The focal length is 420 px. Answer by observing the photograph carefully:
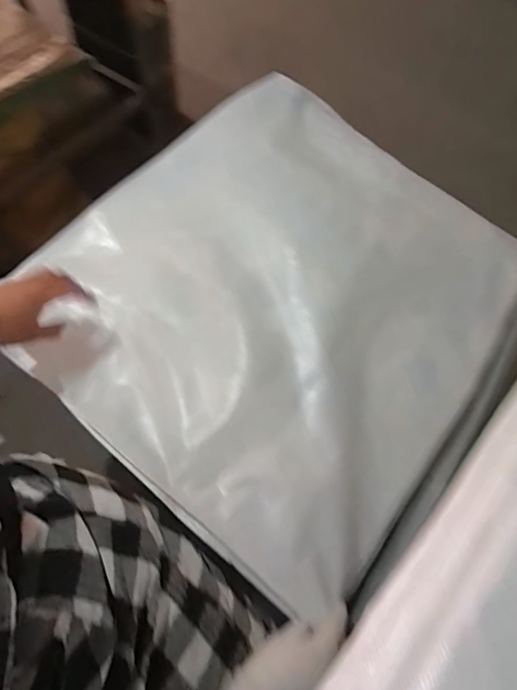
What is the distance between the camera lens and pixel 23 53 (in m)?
1.179

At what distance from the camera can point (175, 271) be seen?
0.669 m

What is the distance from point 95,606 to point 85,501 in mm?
82

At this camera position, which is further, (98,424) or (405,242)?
(405,242)

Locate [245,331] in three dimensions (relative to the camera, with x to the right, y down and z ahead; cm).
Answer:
(-2.0, -2.1, 64.1)

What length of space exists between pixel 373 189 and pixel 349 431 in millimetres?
471

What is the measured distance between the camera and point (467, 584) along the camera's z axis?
0.338m

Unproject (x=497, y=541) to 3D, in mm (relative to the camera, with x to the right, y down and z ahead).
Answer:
(197, 161, 352)

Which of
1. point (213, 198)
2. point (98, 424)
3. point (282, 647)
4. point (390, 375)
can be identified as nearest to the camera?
point (282, 647)

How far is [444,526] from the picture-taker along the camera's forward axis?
391mm

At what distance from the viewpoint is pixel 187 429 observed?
1.879ft

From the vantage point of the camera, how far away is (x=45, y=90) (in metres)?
1.179

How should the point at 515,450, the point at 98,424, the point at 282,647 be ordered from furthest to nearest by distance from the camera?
the point at 98,424, the point at 282,647, the point at 515,450

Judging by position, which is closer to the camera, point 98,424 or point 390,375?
point 98,424

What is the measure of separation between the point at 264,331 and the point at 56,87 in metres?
1.081

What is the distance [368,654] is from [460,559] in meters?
0.105

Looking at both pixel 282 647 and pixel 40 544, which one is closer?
pixel 40 544

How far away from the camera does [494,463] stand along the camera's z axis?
1.318 feet

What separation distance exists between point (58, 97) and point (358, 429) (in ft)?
4.100

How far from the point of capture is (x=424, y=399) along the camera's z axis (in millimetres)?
631

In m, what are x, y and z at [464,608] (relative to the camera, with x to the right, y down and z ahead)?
(0.156, 0.200, 0.329)

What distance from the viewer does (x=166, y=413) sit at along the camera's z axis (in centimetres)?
58.6
